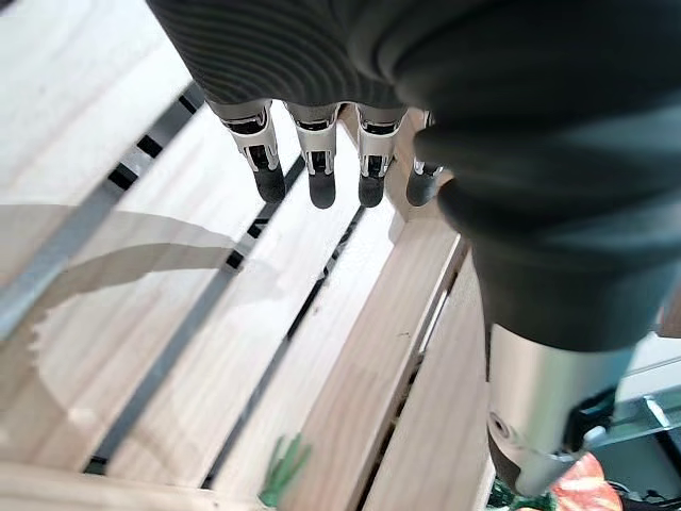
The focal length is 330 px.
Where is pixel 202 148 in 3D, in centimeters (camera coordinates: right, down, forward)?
(-8.3, -7.2, 19.1)

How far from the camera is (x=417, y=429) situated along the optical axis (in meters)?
0.247

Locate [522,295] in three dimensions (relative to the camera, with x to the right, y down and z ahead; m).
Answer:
(0.032, 0.004, 0.060)

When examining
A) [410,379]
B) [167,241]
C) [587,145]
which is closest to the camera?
[587,145]

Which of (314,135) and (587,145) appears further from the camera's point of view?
(314,135)

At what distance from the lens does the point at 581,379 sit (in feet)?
0.209

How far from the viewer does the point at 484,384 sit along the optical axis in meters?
0.239

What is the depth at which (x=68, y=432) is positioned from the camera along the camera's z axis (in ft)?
0.515

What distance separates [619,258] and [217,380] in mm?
223

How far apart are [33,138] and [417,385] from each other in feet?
0.875

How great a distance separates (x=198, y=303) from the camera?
0.203 meters

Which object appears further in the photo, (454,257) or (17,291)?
(454,257)

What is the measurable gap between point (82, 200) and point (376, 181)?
13.6 cm

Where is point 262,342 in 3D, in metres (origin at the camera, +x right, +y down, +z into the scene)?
(-0.061, 0.049, 0.240)

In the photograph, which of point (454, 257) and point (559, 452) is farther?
point (454, 257)

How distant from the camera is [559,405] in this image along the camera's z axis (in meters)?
0.068

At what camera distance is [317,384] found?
286 mm

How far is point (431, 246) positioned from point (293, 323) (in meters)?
0.157

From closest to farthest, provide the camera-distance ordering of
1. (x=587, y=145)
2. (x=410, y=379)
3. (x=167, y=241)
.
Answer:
(x=587, y=145), (x=167, y=241), (x=410, y=379)

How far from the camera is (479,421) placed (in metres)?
0.230

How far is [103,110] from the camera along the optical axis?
153 mm

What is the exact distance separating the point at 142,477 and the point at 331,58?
23.2cm

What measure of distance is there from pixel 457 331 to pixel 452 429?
0.245ft
